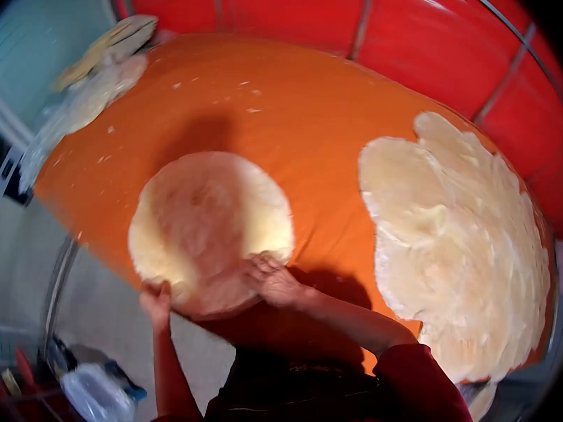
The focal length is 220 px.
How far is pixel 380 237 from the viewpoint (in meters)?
0.522

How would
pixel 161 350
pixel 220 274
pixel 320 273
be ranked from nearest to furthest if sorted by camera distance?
pixel 161 350 → pixel 220 274 → pixel 320 273

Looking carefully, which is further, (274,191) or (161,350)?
(274,191)

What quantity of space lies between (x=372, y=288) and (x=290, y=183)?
34.2 centimetres

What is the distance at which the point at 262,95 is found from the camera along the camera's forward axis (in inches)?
27.25

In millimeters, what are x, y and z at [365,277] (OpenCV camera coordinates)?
(205, 160, 479)

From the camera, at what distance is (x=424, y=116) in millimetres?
730

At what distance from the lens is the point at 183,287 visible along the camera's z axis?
1.333ft

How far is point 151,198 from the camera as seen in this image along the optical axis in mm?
458

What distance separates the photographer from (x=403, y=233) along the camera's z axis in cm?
53.0

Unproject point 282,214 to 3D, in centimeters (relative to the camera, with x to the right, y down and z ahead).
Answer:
(0.2, 0.8, 47.4)

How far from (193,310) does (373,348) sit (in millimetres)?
352

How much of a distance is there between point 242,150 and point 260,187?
0.188m

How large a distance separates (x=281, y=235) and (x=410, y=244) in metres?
0.364

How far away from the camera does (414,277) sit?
48.7 cm

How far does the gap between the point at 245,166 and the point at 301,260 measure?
10.23 inches

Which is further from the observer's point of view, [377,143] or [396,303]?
[377,143]

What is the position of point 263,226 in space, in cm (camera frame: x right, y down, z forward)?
(-3.8, 3.4, 46.8)

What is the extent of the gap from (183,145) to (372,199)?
1.854ft

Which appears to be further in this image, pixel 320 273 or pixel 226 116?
pixel 226 116

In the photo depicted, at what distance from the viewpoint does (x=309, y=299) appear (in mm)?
368

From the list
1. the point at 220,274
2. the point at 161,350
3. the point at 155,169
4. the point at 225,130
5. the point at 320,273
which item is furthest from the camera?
the point at 225,130

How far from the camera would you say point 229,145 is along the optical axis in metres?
0.613
